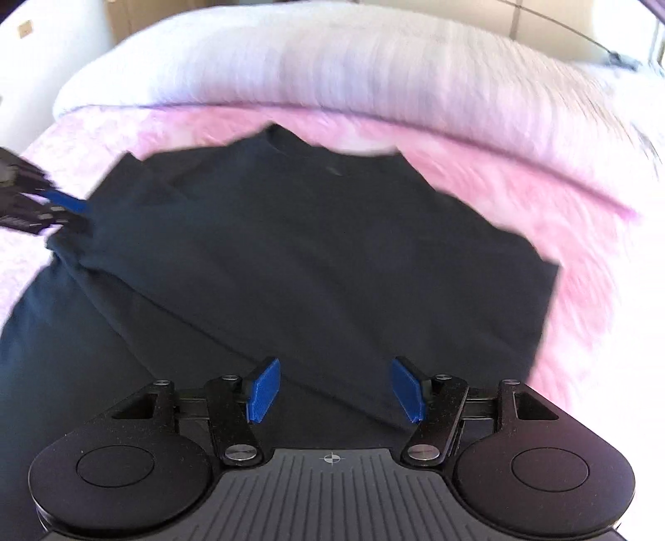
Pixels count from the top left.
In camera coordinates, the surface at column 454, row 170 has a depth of 0.277 m.
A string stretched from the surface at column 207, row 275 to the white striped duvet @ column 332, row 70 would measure 0.299 m.
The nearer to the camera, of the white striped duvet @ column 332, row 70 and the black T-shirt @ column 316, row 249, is the black T-shirt.
